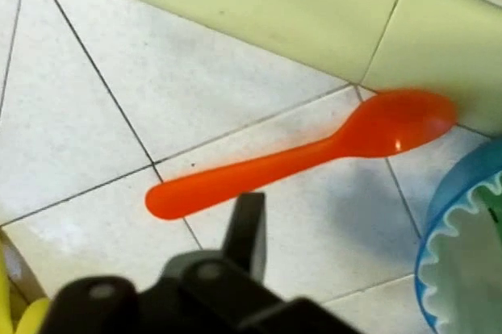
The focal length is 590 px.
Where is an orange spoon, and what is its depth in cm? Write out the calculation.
Pixel: (307, 162)
Endpoints: (146, 207), (452, 101)
Size in pixels = √((452 − 146)² + (207 − 101)²) = 324 px
Real size ≈ 15.8 cm
Distance = focal length × real size ÷ size in pixels = 590 × 15.8 ÷ 324 = 28.8 cm
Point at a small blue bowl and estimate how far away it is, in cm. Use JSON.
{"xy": [463, 176], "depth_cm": 25.4}
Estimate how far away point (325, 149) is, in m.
0.28
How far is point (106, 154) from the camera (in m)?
0.29
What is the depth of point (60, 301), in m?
0.11
